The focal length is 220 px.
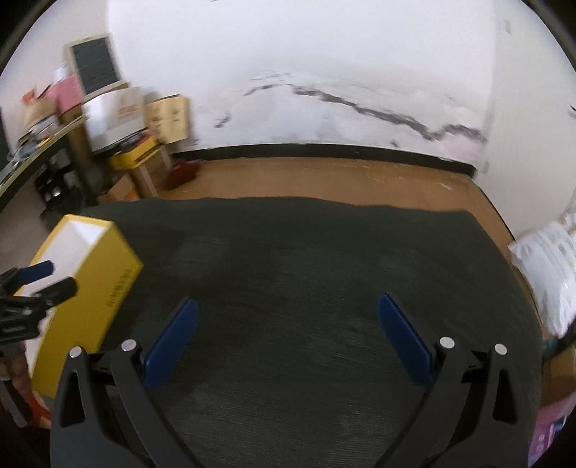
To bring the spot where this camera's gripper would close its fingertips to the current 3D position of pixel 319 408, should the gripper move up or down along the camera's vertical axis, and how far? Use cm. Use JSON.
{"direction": "down", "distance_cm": 14.9}

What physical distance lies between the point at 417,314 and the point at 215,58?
5.392 feet

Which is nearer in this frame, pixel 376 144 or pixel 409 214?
pixel 409 214

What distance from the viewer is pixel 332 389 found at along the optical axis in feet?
0.641

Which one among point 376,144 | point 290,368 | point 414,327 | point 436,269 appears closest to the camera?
point 414,327

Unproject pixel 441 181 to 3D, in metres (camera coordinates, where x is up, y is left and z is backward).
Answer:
(0.380, -1.076, -1.260)

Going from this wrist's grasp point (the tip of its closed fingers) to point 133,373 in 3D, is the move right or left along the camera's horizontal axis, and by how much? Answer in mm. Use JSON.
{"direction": "left", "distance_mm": 53}

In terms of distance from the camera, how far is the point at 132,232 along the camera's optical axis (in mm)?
400

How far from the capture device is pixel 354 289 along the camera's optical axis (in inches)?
11.20

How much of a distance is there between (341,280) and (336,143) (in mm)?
1355

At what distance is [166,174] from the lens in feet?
4.517

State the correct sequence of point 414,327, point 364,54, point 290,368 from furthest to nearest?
1. point 364,54
2. point 290,368
3. point 414,327

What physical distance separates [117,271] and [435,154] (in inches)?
72.77

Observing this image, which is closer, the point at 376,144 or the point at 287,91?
the point at 287,91

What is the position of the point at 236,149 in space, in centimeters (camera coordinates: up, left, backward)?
(64.5, 40.1, -153.9)

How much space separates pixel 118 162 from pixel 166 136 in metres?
0.396

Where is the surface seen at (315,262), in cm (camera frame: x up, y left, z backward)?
(-4.1, -3.7, -32.2)

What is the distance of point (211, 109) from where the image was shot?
1317mm

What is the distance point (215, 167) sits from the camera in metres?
1.527

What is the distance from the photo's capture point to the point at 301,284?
0.297 metres

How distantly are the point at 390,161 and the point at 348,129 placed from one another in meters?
0.395

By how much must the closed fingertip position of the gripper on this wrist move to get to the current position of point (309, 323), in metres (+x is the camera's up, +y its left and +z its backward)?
(-0.073, -0.023, -0.127)

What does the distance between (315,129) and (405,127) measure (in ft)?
2.118

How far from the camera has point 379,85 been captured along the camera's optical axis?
42.39 inches

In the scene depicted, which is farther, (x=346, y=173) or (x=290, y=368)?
(x=346, y=173)

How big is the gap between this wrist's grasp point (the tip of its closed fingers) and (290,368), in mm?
145

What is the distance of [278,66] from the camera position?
1.085 meters
